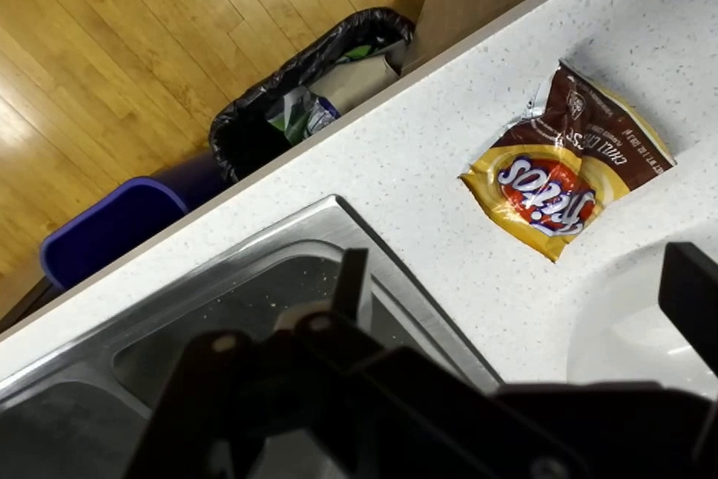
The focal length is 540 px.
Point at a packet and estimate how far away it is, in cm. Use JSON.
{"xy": [578, 151], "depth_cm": 38.5}
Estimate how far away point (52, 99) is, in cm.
144.2
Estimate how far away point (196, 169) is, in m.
1.040
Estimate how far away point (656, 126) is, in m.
0.405
